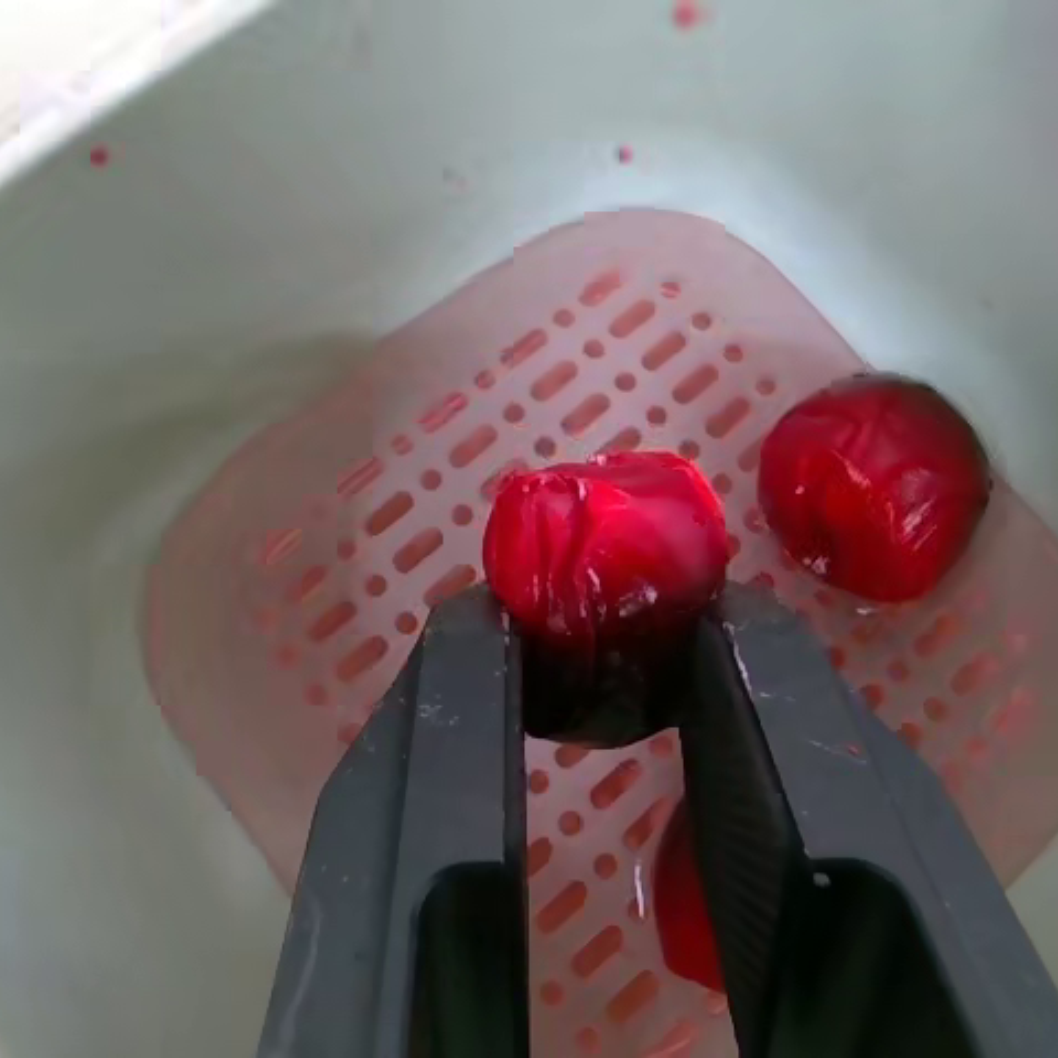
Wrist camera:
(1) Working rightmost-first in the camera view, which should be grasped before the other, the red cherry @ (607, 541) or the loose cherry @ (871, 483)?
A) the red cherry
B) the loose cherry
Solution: B)
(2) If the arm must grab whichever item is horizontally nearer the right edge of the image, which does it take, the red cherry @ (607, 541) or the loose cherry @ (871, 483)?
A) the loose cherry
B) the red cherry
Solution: A)
